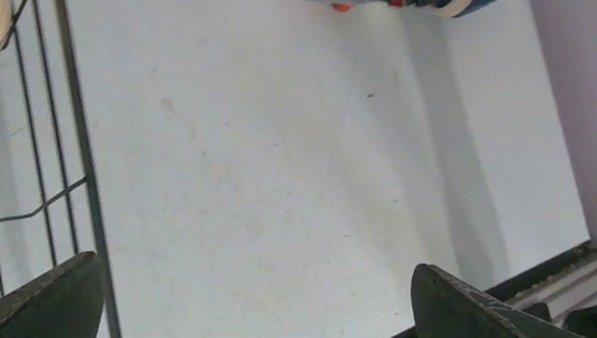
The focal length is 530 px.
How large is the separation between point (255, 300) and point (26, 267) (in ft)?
0.624

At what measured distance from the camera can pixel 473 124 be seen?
689 mm

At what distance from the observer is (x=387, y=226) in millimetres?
571

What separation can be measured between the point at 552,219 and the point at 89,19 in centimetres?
64.0

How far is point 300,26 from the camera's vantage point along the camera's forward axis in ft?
1.822

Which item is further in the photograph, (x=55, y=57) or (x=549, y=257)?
(x=549, y=257)

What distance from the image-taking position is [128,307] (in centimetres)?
39.7

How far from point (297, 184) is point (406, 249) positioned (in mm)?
153

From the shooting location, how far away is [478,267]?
644mm

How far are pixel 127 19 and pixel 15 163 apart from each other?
15.3cm

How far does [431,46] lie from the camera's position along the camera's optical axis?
668 mm

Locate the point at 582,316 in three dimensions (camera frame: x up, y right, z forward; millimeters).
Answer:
(-152, 290, 554)

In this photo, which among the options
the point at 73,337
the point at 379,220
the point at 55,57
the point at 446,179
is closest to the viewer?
the point at 73,337

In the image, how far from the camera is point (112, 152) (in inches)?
16.33

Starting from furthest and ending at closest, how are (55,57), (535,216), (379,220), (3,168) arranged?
(535,216) > (379,220) > (55,57) > (3,168)

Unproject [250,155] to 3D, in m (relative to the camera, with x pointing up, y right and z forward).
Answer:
(0.011, -0.045, 0.489)

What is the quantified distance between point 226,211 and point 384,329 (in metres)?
0.212

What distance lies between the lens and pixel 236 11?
1.681ft

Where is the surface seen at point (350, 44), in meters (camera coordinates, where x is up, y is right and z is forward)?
(0.133, 0.054, 0.591)

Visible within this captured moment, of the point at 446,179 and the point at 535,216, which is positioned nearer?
the point at 446,179

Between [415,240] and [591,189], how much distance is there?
392 millimetres

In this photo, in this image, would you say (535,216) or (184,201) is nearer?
(184,201)

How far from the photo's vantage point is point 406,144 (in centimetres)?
61.1
